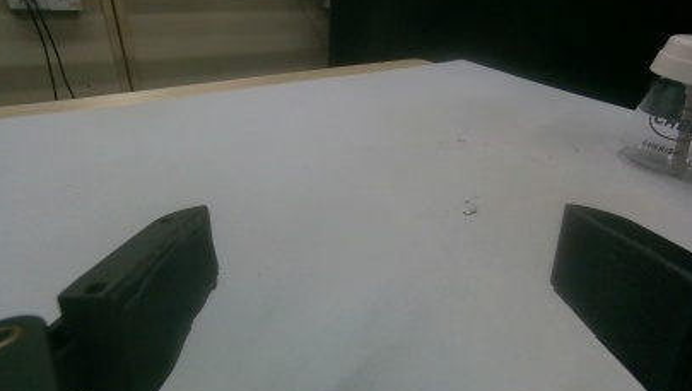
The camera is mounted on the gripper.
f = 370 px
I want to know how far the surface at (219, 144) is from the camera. about 32.2 centimeters
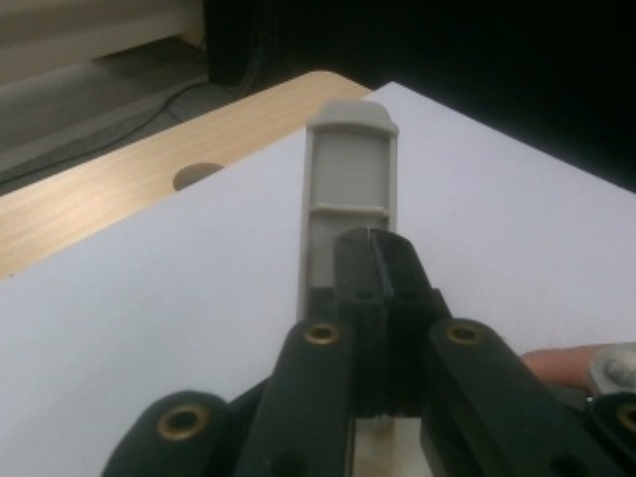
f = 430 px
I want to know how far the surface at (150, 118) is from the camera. about 154.0 centimeters
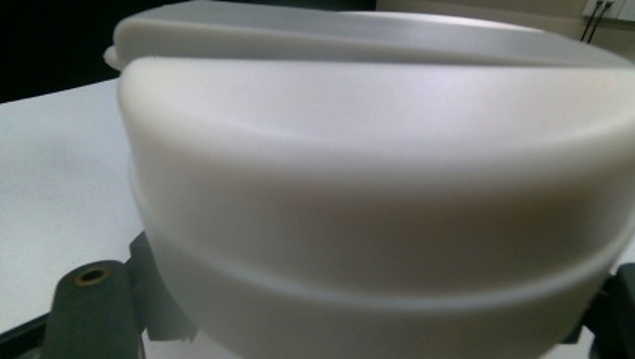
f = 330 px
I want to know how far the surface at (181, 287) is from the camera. about 6.9 centimeters
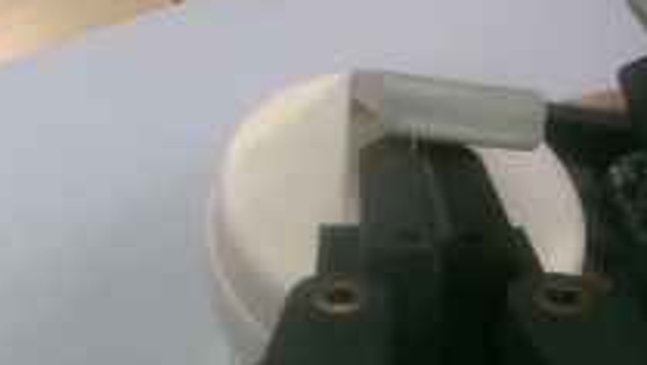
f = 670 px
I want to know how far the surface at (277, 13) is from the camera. about 39.6 centimeters
